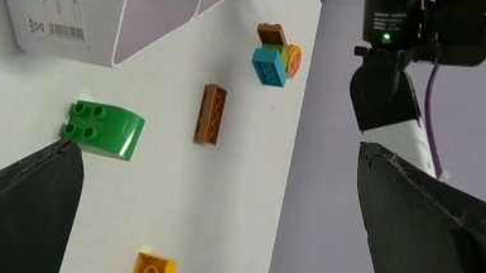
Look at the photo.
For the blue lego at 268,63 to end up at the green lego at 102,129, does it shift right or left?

left

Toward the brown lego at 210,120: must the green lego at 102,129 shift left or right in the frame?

right

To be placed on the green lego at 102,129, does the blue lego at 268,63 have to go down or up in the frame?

down

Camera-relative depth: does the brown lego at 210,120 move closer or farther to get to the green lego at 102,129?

closer

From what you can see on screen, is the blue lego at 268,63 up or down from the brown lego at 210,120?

up

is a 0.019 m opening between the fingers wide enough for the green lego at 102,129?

no

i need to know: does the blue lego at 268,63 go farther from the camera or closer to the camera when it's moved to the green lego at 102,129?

closer

